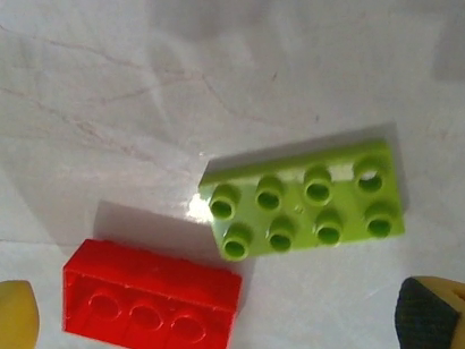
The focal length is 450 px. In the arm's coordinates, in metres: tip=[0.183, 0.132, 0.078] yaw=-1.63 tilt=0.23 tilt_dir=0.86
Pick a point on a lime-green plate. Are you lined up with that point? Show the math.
Lime-green plate: pixel (306, 199)
Going straight down, the gripper lands at: (248, 183)
Gap right in the picture ≈ 0.019 m
Gap up in the picture ≈ -0.002 m
Picture right, in the arm's axes = (cos(yaw), sin(yaw)) = (cos(-1.63), sin(-1.63)) = (-0.059, -0.998)
Picture up, in the arm's axes = (-sin(yaw), cos(yaw)) = (0.998, -0.059)
Move = gap right · picture right + gap up · picture up = 0.019 · (-0.059, -0.998) + (-0.002) · (0.998, -0.059) = (-0.003, -0.019) m
New position = tip + move = (0.183, 0.132) + (-0.003, -0.019) = (0.180, 0.113) m
Distance to move = √((-0.003)² + (-0.019)²) = 0.019 m
Lined up (within 0.02 m)? 0.019 < 0.02, so yes
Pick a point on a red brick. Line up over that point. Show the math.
Red brick: pixel (150, 305)
Going straight down, the gripper lands at: (248, 183)
Gap right in the picture ≈ -0.035 m
Gap up in the picture ≈ -0.049 m
Picture right, in the arm's axes = (cos(yaw), sin(yaw)) = (cos(-1.63), sin(-1.63)) = (-0.059, -0.998)
Picture up, in the arm's axes = (-sin(yaw), cos(yaw)) = (0.998, -0.059)
Move = gap right · picture right + gap up · picture up = -0.035 · (-0.059, -0.998) + (-0.049) · (0.998, -0.059) = (-0.047, 0.038) m
New position = tip + move = (0.183, 0.132) + (-0.047, 0.038) = (0.136, 0.170) m
Distance to move = √((-0.047)² + 0.038²) = 0.060 m
Lined up before the move (within 0.02 m)? 0.060 ≥ 0.02, so no
